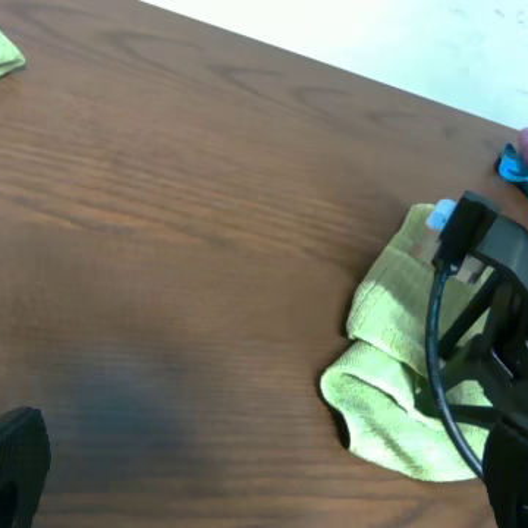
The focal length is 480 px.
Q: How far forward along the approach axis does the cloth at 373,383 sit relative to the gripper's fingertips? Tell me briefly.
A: 174 mm more.
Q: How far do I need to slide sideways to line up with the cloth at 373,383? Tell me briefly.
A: Roughly 73 mm to the right for the cloth at 373,383.
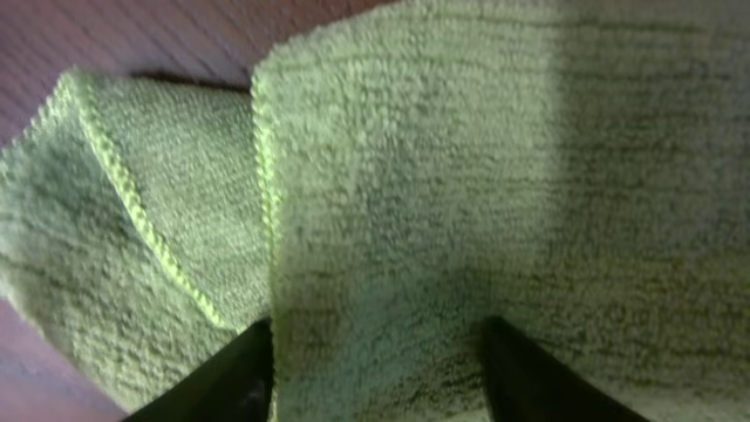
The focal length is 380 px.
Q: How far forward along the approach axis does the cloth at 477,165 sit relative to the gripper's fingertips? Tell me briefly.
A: 7 mm more.
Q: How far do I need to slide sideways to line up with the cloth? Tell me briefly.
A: Roughly 23 mm to the right for the cloth.
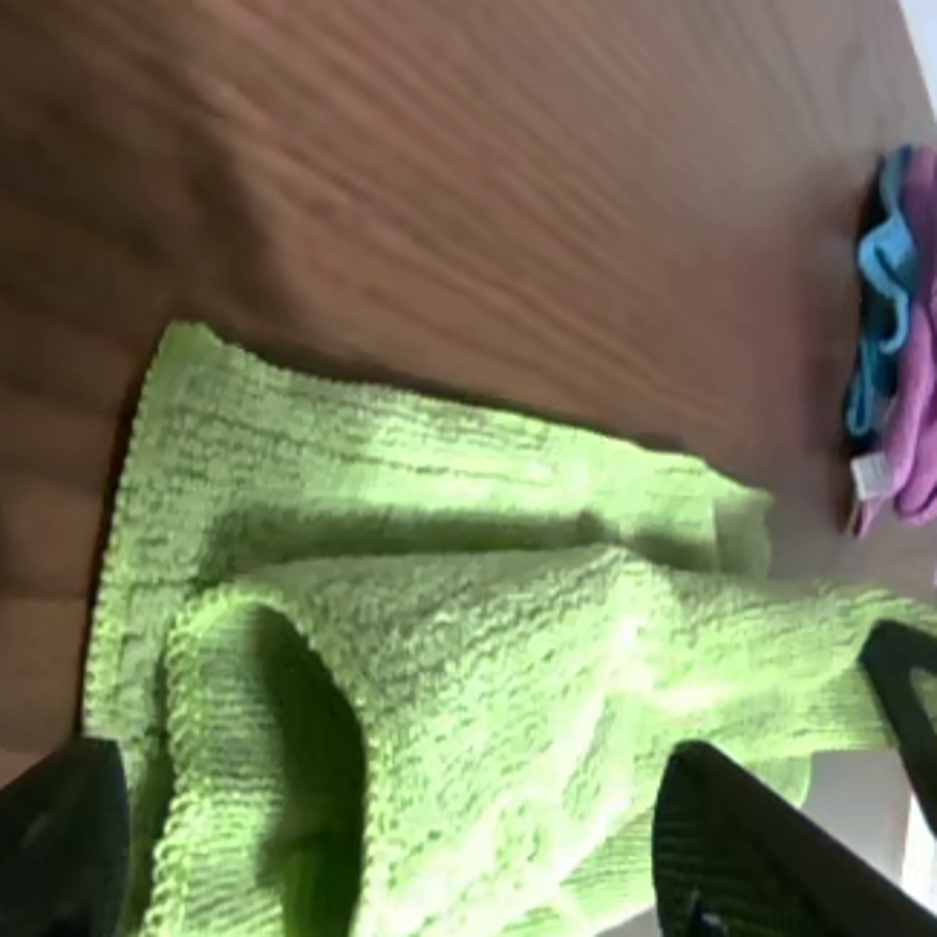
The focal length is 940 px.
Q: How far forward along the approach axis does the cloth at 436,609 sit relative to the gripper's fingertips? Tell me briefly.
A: 46 mm more.
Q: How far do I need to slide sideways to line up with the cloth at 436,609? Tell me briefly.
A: Roughly 9 mm to the right for the cloth at 436,609.
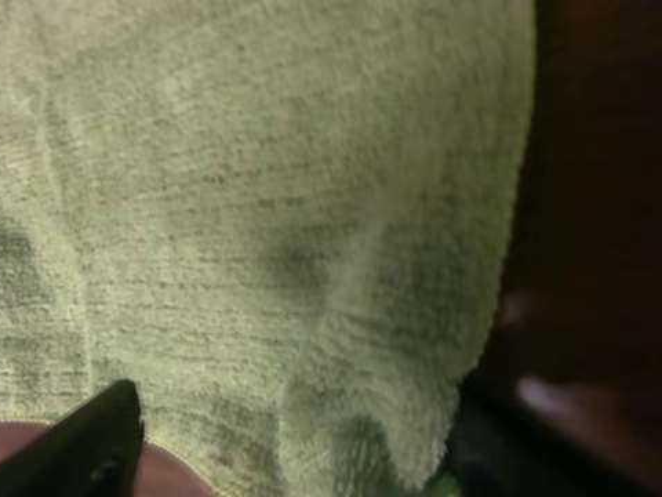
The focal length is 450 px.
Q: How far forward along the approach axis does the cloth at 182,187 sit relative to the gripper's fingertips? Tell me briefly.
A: 50 mm more.
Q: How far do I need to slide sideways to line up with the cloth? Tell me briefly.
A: Roughly 29 mm to the left for the cloth.
